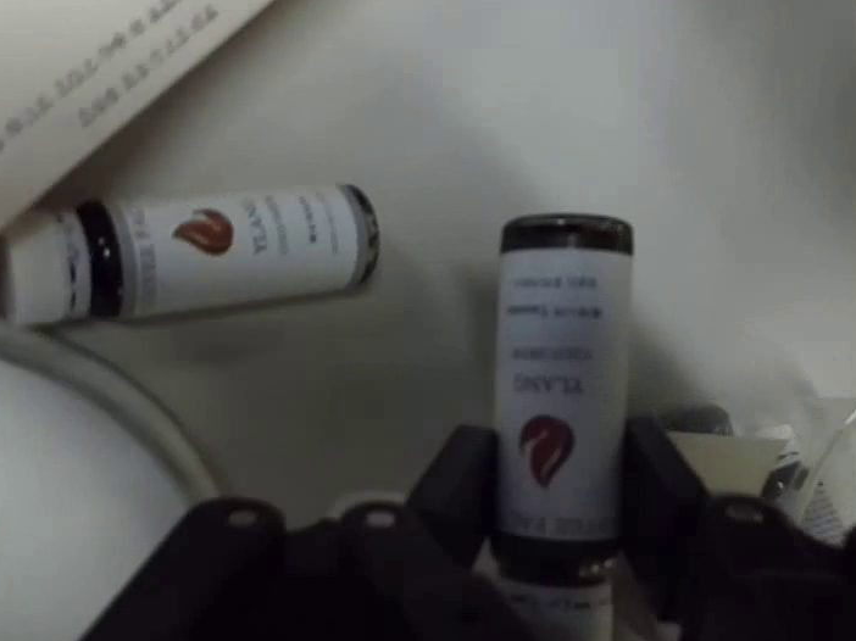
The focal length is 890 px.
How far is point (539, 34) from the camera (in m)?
0.252
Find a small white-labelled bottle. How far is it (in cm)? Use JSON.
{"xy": [110, 258], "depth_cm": 17.1}
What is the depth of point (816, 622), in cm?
9.6
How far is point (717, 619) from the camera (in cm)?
11.9
